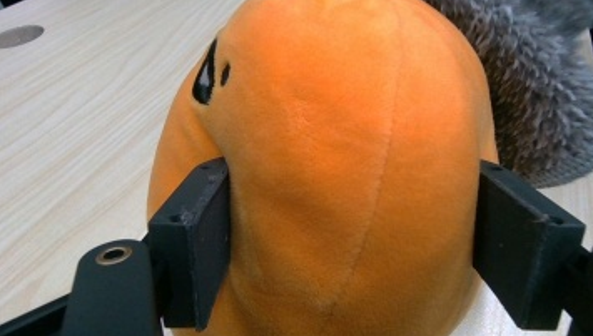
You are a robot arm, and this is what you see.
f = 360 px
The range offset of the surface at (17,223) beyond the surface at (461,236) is 131 millimeters.
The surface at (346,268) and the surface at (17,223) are 212 millimeters apart.
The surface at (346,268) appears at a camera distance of 68 millimeters.
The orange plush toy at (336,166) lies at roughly 67 millimeters from the camera.
